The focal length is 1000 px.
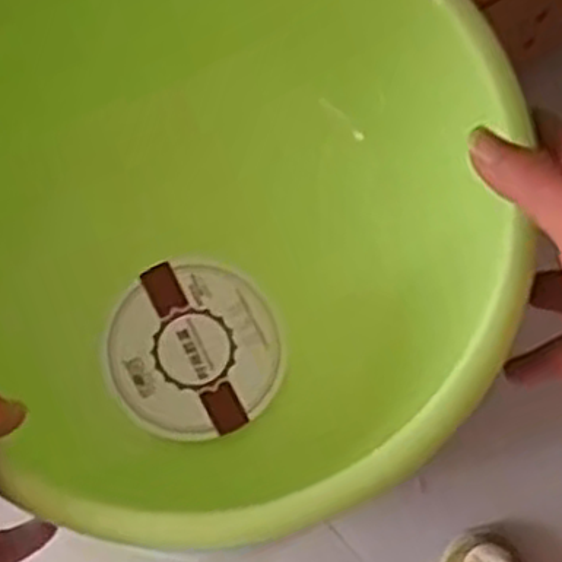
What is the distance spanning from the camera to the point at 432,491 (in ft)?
3.06

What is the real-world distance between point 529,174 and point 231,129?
7.45 inches

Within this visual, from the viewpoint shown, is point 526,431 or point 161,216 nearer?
point 161,216

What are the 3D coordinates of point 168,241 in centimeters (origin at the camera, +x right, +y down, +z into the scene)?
(-6.2, -2.1, 55.1)

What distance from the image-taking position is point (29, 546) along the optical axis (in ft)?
1.57

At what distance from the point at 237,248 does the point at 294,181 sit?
0.05 meters

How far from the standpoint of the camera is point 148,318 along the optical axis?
544 mm

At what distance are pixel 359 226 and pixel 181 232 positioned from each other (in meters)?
0.10

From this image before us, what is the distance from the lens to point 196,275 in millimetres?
553

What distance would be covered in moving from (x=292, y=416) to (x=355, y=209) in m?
0.12

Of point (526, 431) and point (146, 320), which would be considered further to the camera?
point (526, 431)

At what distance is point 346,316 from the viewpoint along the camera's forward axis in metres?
0.55

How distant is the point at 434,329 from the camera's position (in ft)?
1.75

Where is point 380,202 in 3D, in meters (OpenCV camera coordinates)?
(0.052, -0.040, 0.542)

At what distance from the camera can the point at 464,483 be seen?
0.93 meters

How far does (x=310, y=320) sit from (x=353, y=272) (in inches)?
1.37

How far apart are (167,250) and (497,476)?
1.598 ft

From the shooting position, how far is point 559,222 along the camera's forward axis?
403 mm

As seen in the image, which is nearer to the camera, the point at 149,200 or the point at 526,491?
the point at 149,200

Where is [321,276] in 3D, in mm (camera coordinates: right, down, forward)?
(22, -2, 550)

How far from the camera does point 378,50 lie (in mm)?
521
